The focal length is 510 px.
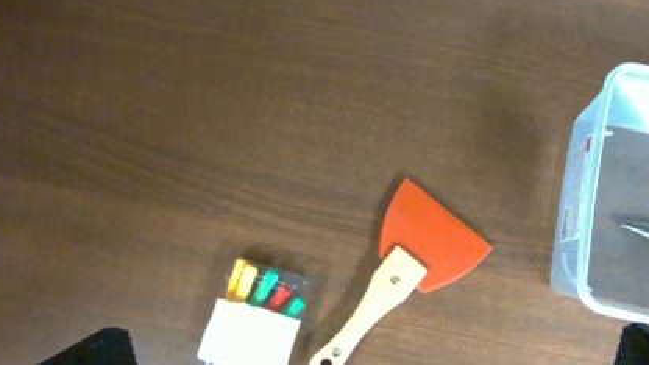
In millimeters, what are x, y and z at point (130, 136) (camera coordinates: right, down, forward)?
(-179, -43, 492)

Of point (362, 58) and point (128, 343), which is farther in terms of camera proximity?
point (362, 58)

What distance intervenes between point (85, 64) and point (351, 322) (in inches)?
13.94

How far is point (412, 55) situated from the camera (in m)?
0.477

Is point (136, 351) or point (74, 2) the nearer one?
point (136, 351)

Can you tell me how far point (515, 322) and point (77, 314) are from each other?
378 millimetres

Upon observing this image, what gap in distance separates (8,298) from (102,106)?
0.617ft

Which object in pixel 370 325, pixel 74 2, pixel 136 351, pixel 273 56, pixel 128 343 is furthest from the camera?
pixel 74 2

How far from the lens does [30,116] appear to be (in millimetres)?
508

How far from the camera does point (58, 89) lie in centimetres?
51.1

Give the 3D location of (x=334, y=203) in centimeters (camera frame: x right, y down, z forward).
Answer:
(1.0, 1.9, 45.7)

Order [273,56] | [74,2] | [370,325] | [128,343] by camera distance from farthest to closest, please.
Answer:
[74,2] → [273,56] → [370,325] → [128,343]

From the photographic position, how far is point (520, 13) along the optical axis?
473mm

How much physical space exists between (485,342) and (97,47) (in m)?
0.456

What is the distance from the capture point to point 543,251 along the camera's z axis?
16.79 inches

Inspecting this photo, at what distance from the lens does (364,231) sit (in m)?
0.449

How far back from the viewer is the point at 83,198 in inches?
19.10

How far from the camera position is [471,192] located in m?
0.444

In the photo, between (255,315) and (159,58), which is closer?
(255,315)

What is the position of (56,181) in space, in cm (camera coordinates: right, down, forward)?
(-24.4, -0.1, 49.1)

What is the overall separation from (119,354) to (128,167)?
418 millimetres

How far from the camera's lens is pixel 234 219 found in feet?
1.525

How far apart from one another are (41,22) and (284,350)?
401 millimetres
